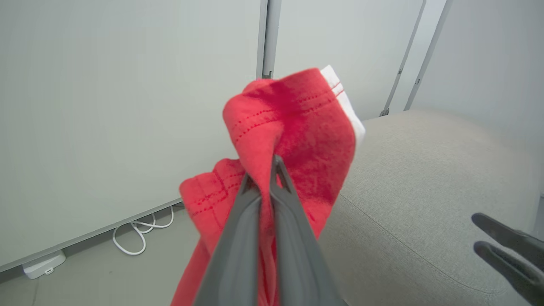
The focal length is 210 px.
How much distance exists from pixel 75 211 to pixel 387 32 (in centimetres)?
149.7

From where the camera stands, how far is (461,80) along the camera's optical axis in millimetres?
1133

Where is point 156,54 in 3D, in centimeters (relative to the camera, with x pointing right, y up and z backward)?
(-29.4, 23.8, -51.7)

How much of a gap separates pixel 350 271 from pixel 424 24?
4.755 ft

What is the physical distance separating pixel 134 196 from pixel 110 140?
0.668 ft

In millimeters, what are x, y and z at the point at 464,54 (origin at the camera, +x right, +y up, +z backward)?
(1063, 517, -1090)

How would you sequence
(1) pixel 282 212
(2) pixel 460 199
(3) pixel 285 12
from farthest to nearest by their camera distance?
(3) pixel 285 12 → (2) pixel 460 199 → (1) pixel 282 212

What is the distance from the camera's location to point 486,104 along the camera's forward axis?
3.493 feet

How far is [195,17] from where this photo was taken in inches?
21.01

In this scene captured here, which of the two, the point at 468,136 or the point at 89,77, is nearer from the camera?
the point at 89,77

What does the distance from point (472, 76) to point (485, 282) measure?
1.259 meters

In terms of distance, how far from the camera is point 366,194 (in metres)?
0.442

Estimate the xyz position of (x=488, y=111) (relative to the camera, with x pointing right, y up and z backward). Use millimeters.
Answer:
(1175, 197, -1065)

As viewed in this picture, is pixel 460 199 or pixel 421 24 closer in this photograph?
pixel 460 199

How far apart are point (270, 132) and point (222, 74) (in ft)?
2.034

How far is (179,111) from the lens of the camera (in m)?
0.620

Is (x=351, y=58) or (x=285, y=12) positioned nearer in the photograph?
(x=285, y=12)

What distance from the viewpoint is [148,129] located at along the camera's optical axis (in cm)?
58.5

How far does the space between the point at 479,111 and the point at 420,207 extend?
115.2 centimetres

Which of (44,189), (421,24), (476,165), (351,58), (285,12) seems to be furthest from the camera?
(421,24)

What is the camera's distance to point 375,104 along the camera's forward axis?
1386mm

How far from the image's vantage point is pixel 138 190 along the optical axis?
646mm

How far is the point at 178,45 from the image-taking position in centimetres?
54.0
